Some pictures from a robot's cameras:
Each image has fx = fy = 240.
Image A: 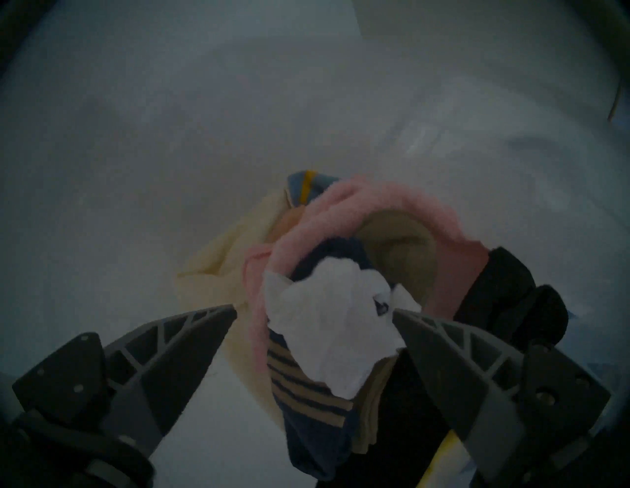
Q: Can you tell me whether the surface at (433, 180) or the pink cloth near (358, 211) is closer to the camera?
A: The pink cloth near (358, 211)
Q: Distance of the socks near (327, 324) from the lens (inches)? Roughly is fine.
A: 6 inches
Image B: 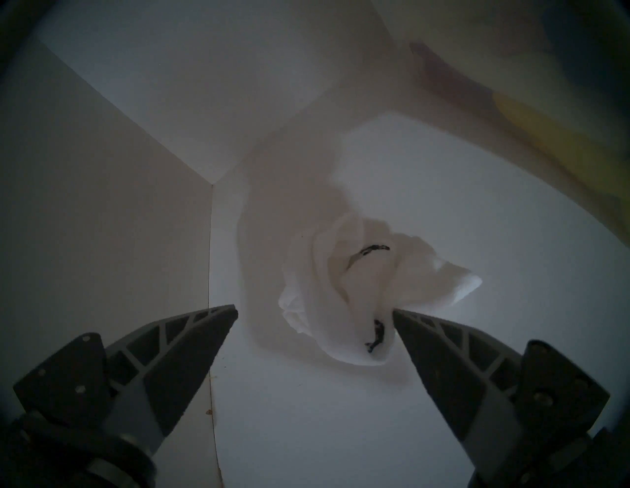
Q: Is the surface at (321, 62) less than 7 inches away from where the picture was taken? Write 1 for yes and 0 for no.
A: 0
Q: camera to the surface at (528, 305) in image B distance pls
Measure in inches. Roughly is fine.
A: 5 inches
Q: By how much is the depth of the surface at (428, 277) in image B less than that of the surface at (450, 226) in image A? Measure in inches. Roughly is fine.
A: 2 inches
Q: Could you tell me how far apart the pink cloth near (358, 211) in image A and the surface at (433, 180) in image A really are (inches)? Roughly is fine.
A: 8 inches
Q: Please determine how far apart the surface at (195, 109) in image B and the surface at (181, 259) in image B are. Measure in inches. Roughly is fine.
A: 10 inches
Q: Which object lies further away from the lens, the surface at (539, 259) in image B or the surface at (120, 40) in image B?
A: The surface at (120, 40) in image B
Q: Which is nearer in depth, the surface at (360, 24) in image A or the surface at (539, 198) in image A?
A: The surface at (539, 198) in image A
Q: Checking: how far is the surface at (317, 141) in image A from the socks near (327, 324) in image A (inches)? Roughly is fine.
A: 15 inches
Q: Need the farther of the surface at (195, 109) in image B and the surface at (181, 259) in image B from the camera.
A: The surface at (195, 109) in image B
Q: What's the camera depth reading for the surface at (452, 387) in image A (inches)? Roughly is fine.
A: 3 inches
